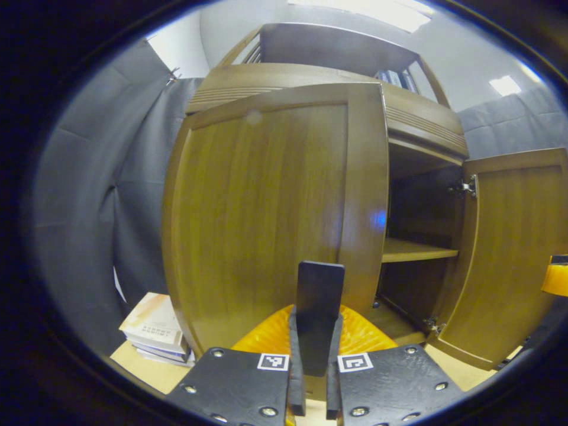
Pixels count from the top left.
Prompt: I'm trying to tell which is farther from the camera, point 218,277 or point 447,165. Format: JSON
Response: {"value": "point 447,165"}

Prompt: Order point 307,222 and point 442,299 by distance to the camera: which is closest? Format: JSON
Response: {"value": "point 307,222"}

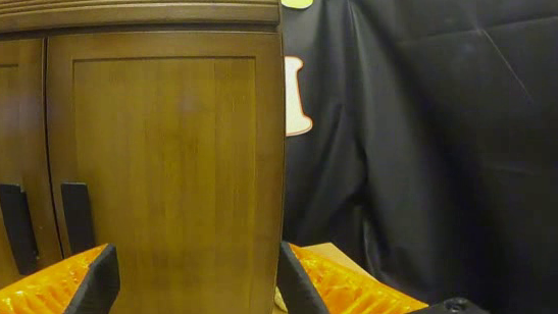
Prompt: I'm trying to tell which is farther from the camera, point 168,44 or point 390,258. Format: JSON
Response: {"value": "point 390,258"}

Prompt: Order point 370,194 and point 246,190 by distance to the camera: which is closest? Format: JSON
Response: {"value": "point 246,190"}

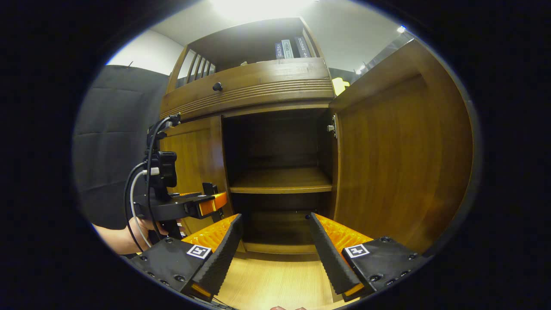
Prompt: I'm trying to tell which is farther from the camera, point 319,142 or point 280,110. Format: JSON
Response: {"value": "point 319,142"}

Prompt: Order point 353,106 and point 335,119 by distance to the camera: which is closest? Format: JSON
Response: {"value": "point 353,106"}

